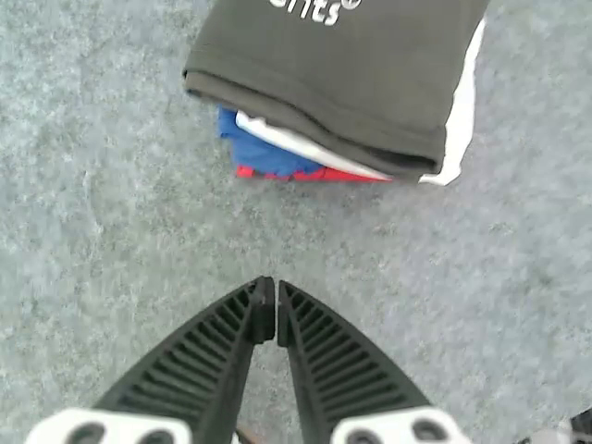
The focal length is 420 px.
I want to know how far the surface at x=425, y=147 is from the camera. I need it in centimetres. Reply in plain English.
The surface at x=425, y=147 has a depth from the camera of 22.9 cm.
I want to know how far the surface at x=63, y=218 is from the camera. I need it in centimetres. Reply in plain English.
The surface at x=63, y=218 has a depth from the camera of 26.1 cm.
I want to know how far the surface at x=301, y=66 is from the camera. I need it in centimetres. Reply in plain English.
The surface at x=301, y=66 has a depth from the camera of 23.6 cm.
I want to know how far the surface at x=296, y=93 is from the camera. I need it in centimetres. Reply in plain English.
The surface at x=296, y=93 has a depth from the camera of 22.9 cm.
I want to know how far the surface at x=50, y=319 is from the camera. I need it in centimetres. Reply in plain English.
The surface at x=50, y=319 has a depth from the camera of 25.2 cm.
I want to know how far the surface at x=117, y=239 is from the camera. I need it in centimetres. Reply in plain English.
The surface at x=117, y=239 has a depth from the camera of 26.5 cm.
i need the depth for the surface at x=337, y=336
I need it in centimetres. Reply in plain English.
Seen from the camera, the surface at x=337, y=336 lies at a depth of 10.5 cm.
